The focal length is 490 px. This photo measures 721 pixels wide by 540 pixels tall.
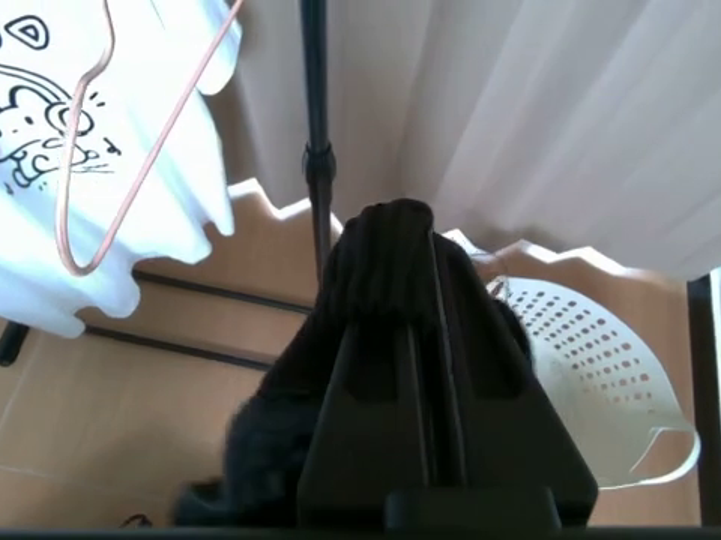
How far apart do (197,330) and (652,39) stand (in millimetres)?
1143

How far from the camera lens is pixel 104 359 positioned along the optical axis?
4.030 feet

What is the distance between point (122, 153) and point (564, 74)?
70.3cm

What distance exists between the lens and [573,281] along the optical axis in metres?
1.40

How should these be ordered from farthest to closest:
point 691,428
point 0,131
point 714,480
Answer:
point 714,480 > point 691,428 > point 0,131

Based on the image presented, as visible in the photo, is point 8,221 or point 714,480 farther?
point 714,480

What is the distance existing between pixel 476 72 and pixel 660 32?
10.87 inches

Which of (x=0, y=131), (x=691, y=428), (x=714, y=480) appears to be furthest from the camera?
(x=714, y=480)

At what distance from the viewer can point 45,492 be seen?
43.41 inches

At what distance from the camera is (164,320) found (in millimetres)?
1275

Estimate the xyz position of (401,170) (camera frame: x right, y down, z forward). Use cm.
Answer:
(9.9, -23.3, 114.3)

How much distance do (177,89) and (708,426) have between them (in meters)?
1.41

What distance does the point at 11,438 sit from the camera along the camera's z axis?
44.86 inches

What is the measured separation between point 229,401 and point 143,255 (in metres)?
0.44

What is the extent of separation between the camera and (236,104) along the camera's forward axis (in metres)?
1.01

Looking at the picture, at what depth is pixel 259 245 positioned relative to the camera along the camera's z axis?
137.3cm

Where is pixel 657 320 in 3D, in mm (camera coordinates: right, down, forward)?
(861, 147, 1369)

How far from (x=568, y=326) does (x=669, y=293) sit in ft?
1.69

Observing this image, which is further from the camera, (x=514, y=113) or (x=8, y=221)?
(x=514, y=113)

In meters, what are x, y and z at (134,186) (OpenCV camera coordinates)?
(-0.319, -0.118, 0.700)

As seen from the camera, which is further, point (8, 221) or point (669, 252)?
point (669, 252)

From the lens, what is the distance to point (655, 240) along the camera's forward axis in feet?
3.93

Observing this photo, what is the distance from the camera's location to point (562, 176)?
103.4 centimetres
